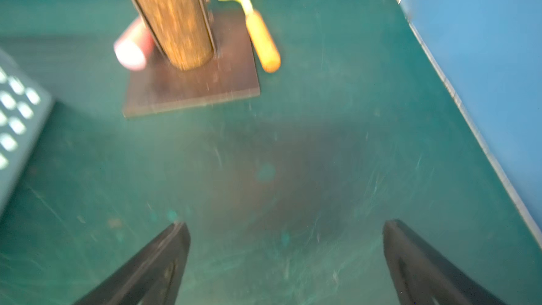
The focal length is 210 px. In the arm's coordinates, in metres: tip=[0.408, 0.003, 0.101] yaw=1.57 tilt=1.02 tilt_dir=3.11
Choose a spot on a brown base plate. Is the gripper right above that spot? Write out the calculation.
Brown base plate: pixel (191, 85)
Where the gripper would land: (275, 249)
Error right in the image ≈ -0.102 m
Error up in the image ≈ 0.152 m
Image right, in the arm's axes = (cos(yaw), sin(yaw)) = (cos(1.57), sin(1.57)) = (0.001, 1.000)
Image up, in the arm's axes = (-sin(yaw), cos(yaw)) = (-1.000, 0.001)
Move = error right · image right + error up · image up = -0.102 · (0.001, 1.000) + 0.152 · (-1.000, 0.001) = (-0.152, -0.102) m
Target = tip + move = (0.408, 0.003) + (-0.152, -0.102) = (0.256, -0.099) m
Distance to move = √((-0.152)² + (-0.102)²) = 0.183 m
Lined up (within 0.02 m)? 0.183 ≥ 0.02, so no
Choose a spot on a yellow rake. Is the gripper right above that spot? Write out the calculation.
Yellow rake: pixel (252, 17)
Where the gripper would land: (275, 249)
Error right in the image ≈ -0.039 m
Error up in the image ≈ 0.253 m
Image right, in the arm's axes = (cos(yaw), sin(yaw)) = (cos(1.57), sin(1.57)) = (0.001, 1.000)
Image up, in the arm's axes = (-sin(yaw), cos(yaw)) = (-1.000, 0.001)
Move = error right · image right + error up · image up = -0.039 · (0.001, 1.000) + 0.253 · (-1.000, 0.001) = (-0.253, -0.039) m
Target = tip + move = (0.408, 0.003) + (-0.253, -0.039) = (0.155, -0.036) m
Distance to move = √((-0.253)² + (-0.039)²) = 0.256 m
Lined up (within 0.02 m)? 0.256 ≥ 0.02, so no
